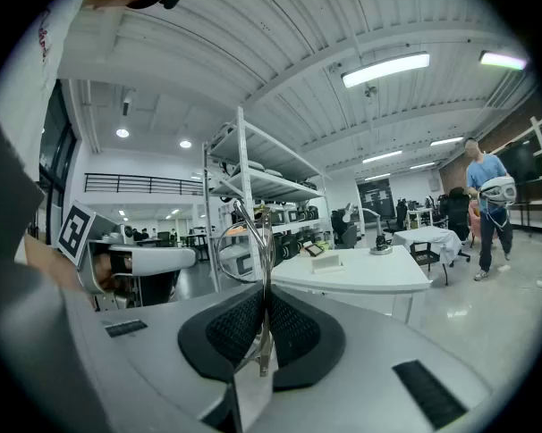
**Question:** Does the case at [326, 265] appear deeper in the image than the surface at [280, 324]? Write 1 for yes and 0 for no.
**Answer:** 1

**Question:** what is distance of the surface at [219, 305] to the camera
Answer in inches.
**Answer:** Seen from the camera, the surface at [219, 305] lies at a depth of 2.8 in.

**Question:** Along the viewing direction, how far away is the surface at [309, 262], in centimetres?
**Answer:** The z-distance from the camera to the surface at [309, 262] is 85.2 cm.

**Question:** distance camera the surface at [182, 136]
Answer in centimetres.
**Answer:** The distance between the lens and the surface at [182, 136] is 320.4 cm.

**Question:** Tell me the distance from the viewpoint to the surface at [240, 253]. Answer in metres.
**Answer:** Measured from the camera, the surface at [240, 253] is 1.006 m away.

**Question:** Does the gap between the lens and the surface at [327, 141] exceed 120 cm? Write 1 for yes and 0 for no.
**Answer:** 1

